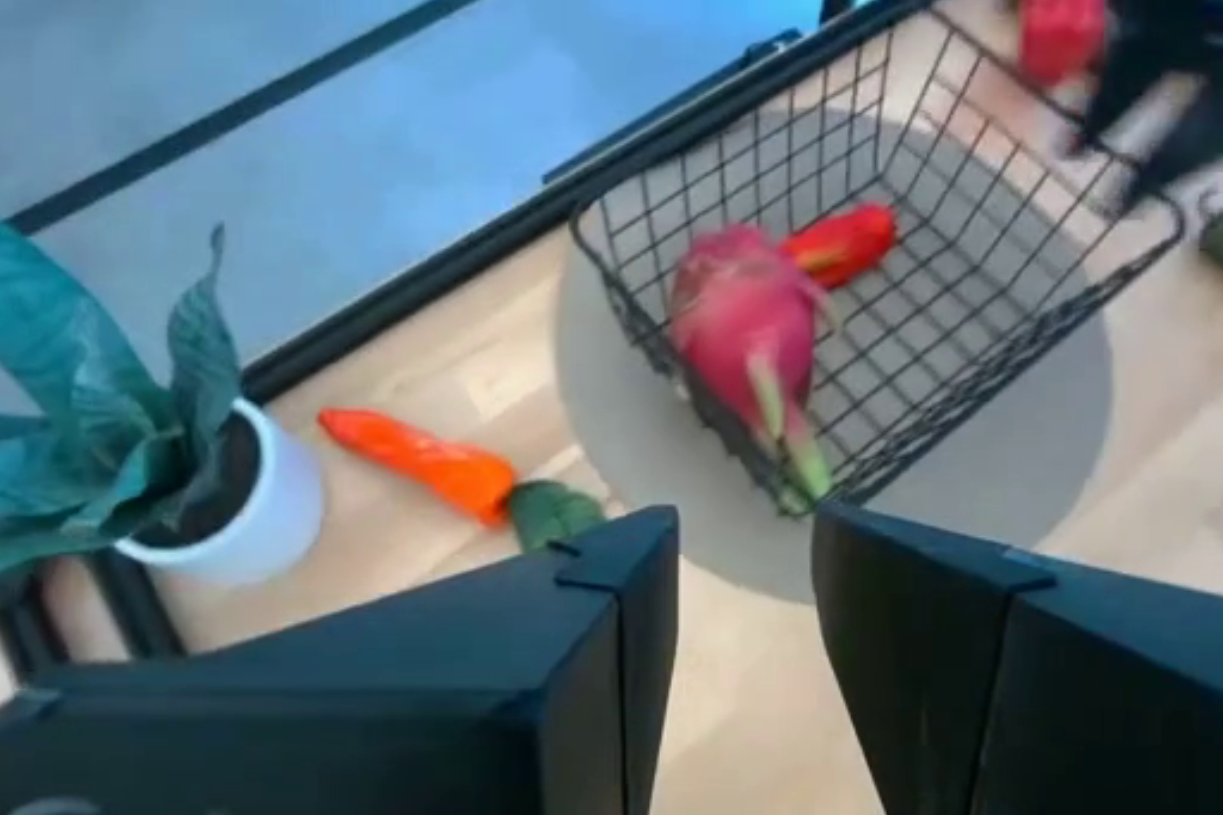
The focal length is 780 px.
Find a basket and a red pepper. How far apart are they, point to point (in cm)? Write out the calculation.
Basket: pixel (927, 209), depth: about 57.2 cm
Red pepper: pixel (849, 240), depth: about 52.0 cm
Offset across the image: about 7.9 cm
Depth offset = 57.2 - 52.0 = 5.2 cm
Distance = sqrt(offset across the image^2 + depth offset^2) = sqrt(7.9^2 + 5.2^2) = 9.5 cm
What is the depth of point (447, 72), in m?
1.720
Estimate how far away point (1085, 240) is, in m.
0.562
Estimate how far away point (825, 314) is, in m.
0.454
